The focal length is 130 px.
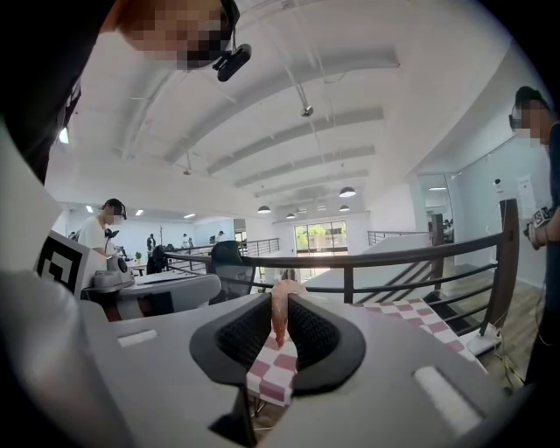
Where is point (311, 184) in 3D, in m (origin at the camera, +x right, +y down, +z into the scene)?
(1.307, -1.872, 5.446)

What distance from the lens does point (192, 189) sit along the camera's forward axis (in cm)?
386.7

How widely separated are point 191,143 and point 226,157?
1311mm

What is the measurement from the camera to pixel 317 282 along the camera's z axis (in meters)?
2.16

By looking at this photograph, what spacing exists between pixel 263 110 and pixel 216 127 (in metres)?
1.02

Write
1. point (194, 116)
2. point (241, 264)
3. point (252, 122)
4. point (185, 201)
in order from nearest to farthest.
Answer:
point (241, 264) → point (194, 116) → point (252, 122) → point (185, 201)

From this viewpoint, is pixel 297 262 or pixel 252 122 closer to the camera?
pixel 297 262

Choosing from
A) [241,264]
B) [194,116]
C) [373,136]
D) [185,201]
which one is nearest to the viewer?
[241,264]

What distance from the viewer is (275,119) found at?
8.153ft

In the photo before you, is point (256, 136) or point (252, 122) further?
point (256, 136)

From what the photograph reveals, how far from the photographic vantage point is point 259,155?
3.79m

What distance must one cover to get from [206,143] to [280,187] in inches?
143.63

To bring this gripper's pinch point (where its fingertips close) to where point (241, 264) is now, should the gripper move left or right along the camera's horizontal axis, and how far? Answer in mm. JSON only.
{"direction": "left", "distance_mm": 278}

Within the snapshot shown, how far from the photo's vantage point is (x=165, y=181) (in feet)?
10.09

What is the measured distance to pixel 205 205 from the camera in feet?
14.13

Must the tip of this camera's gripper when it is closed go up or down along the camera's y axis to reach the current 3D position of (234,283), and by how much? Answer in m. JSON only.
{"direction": "down", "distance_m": 0.356}

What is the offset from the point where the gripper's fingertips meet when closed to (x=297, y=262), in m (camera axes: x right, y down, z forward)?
(0.121, 0.186, 0.792)

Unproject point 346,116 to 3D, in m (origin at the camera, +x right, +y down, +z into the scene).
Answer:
(1.536, -2.608, 2.377)

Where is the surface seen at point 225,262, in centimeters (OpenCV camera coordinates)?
(-43.5, 27.0, 97.8)

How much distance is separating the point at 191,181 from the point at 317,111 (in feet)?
13.87

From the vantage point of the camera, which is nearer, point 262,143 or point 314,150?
point 262,143

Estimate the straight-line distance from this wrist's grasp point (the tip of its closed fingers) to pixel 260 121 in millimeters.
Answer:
3446

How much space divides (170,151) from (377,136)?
19.000 ft

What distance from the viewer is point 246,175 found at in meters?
5.03

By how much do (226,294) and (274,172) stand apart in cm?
470.1

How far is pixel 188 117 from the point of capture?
186.1 centimetres

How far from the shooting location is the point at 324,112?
7.555 feet
